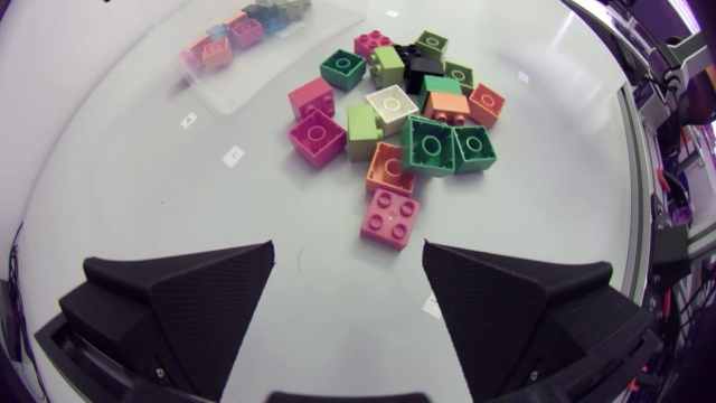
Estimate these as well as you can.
How far away from the viewer does the point at (271, 92) sit?
[a] 9.2 inches
[b] 15.7 inches
=> a
Tell me the distance from the camera to the point at (184, 139).
[a] 4.3 inches
[b] 17.0 inches
[c] 8.5 inches
=> c
What's the depth to the point at (214, 189)?
[a] 25.3 inches
[b] 13.8 inches
[c] 7.6 inches
[d] 46.1 inches
=> c
Roughly how far is the point at (434, 357) from the point at (184, 139) in the actual scene?
[a] 50.3 inches
[b] 18.7 inches
[c] 11.4 inches
[d] 30.7 inches
=> c
Give me the range from the camera to the point at (402, 134).
[a] 13.2 inches
[b] 6.8 inches
=> b
So how far away from us is the point at (434, 357) in this picture?
[a] 5.4 inches
[b] 2.4 inches
[c] 3.6 inches
=> a
Which would the camera see as farther away: the point at (340, 72) or the point at (241, 263)?
[a] the point at (241, 263)
[b] the point at (340, 72)
=> b
Not the pixel distance, the real one: how far is the point at (241, 263) from the point at (214, 189)?
[a] 9.2 inches
[b] 5.5 inches
=> b
